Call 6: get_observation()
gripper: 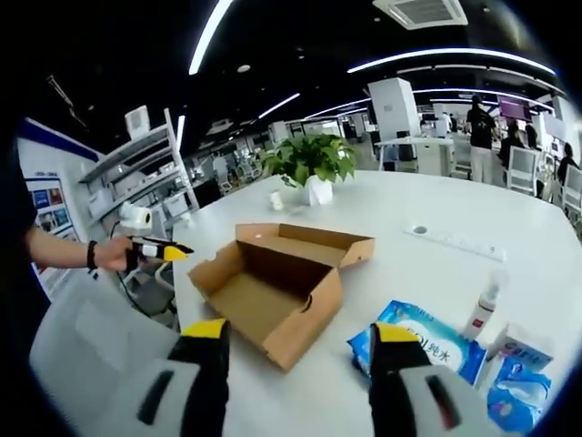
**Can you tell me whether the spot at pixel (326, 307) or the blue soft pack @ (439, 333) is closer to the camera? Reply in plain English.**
The blue soft pack @ (439, 333) is nearer the lens.

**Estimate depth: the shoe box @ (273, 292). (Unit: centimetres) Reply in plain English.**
It's about 38.4 centimetres away.

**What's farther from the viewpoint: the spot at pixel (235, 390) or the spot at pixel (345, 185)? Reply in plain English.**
The spot at pixel (345, 185).

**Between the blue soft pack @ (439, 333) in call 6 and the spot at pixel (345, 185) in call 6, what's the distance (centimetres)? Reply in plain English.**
They're about 87.2 centimetres apart.

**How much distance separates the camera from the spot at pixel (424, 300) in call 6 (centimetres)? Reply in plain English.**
The depth is 26.0 centimetres.

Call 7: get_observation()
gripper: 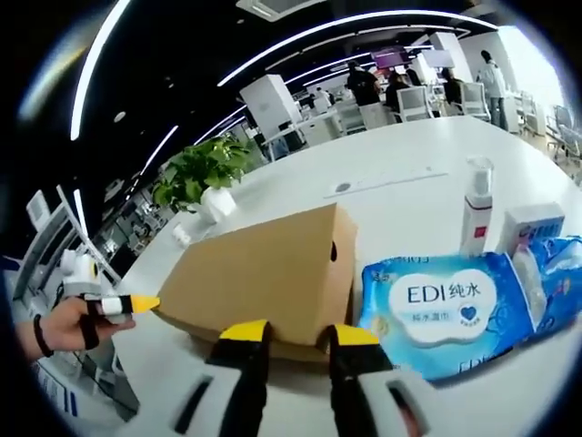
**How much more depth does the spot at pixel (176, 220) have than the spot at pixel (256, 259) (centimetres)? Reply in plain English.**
107.1 centimetres.

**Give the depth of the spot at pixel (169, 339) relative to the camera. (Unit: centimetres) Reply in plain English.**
28.1 centimetres.

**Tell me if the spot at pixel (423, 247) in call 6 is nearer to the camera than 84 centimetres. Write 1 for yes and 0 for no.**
1

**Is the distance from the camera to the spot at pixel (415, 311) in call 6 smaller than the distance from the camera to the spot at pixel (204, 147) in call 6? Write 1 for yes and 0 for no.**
1

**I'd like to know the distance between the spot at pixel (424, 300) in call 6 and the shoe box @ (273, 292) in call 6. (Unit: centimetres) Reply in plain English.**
It comes to 29.2 centimetres.

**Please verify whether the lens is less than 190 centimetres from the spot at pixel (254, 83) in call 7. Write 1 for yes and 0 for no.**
0

